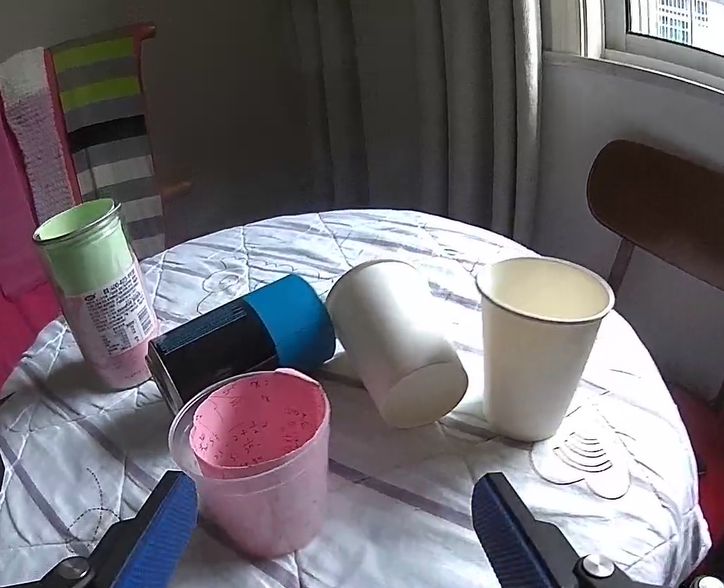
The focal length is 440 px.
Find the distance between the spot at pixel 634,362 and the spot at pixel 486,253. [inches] 7.3
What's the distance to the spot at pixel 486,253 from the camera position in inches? 16.7
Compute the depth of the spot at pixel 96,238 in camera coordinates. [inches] 9.4
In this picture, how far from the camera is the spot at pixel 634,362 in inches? 11.1
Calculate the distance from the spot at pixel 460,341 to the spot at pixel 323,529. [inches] 6.6
